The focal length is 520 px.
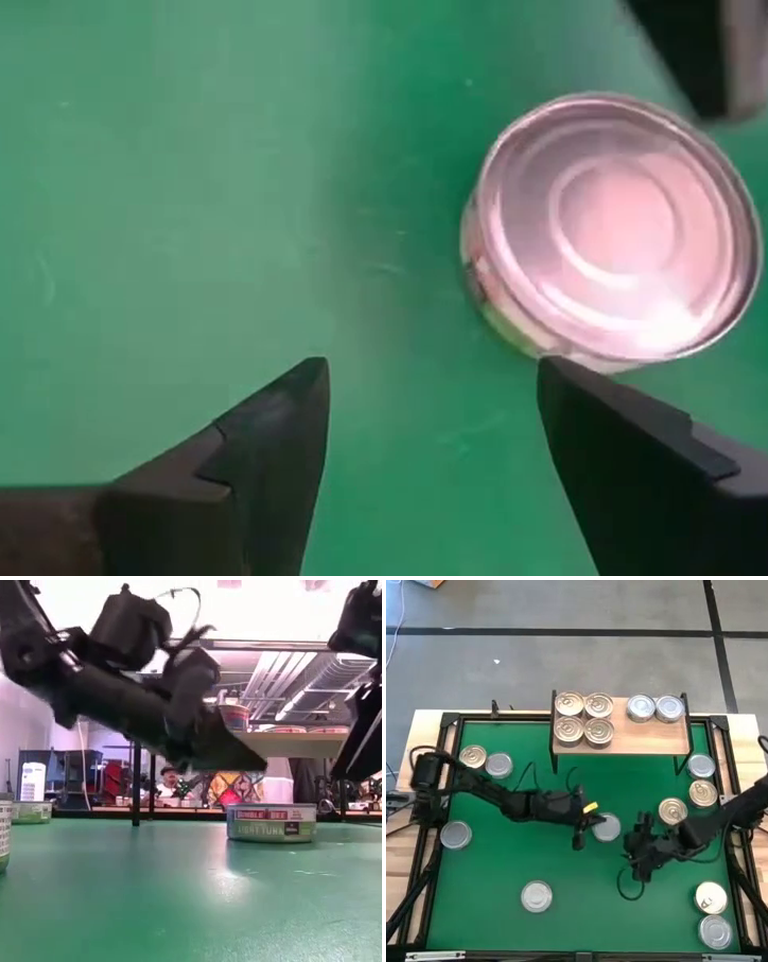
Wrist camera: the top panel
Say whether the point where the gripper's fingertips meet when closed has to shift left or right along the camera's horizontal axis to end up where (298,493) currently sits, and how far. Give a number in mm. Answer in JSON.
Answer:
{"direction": "left", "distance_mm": 26}

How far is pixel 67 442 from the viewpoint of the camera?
153 millimetres

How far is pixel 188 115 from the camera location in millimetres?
190

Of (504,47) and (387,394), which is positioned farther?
(504,47)

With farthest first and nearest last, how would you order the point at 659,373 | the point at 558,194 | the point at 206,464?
1. the point at 659,373
2. the point at 558,194
3. the point at 206,464

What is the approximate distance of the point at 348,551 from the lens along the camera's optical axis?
0.495ft

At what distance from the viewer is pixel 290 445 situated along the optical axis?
7.7 centimetres

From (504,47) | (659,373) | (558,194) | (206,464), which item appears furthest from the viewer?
(504,47)

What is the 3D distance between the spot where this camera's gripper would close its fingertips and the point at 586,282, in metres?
0.06

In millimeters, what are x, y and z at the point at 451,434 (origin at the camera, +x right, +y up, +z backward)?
(22, -46, -164)

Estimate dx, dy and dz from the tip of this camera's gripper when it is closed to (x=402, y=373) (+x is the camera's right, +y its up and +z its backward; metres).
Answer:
(-0.007, -0.009, -0.059)

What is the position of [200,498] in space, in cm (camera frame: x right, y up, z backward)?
(-1.8, -2.1, -5.2)

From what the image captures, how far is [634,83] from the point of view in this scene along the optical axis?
0.21 m

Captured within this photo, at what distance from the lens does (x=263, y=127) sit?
0.627 ft

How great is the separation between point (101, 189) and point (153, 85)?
0.04 m

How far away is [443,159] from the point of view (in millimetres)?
194

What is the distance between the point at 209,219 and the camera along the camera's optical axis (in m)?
0.18

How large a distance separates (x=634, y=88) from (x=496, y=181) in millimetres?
106

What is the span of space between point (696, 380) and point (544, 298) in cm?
7.7

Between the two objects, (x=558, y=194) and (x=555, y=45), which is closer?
(x=558, y=194)

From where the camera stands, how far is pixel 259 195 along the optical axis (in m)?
0.18

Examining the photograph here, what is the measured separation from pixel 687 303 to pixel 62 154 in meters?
0.21

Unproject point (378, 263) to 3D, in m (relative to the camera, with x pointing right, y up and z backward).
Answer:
(-0.002, 0.009, -0.179)

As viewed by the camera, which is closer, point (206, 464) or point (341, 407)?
point (206, 464)

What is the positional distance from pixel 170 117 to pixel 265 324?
8.6 centimetres

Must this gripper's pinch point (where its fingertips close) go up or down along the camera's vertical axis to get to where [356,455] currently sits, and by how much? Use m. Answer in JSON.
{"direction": "down", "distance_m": 0.033}

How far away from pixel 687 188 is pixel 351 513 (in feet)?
0.46
